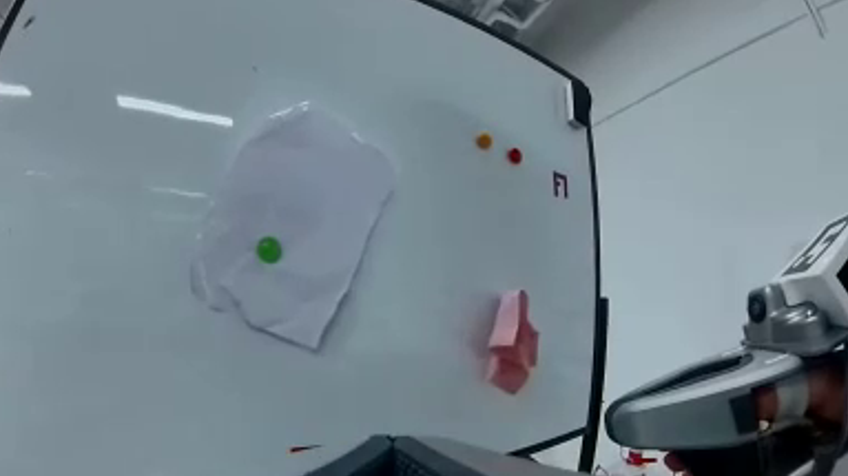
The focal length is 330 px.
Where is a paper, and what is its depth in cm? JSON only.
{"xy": [297, 220], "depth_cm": 43.8}
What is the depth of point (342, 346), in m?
0.463
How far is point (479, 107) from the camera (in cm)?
59.6
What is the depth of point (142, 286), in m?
0.355
